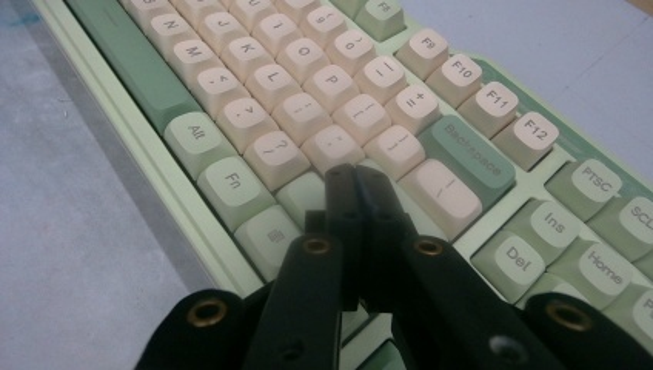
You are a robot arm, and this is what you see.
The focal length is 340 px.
Between the surface at (532, 265) and the surface at (504, 227), the distance is 1.6 cm.
Between the keyboard at (308, 85) and the surface at (168, 125), the distance is 5.5 cm.
Between the surface at (107, 68) and the surface at (111, 233), the distance is 6.6 cm.
Between the surface at (322, 165) and the surface at (522, 216), the distance is 7.2 cm.
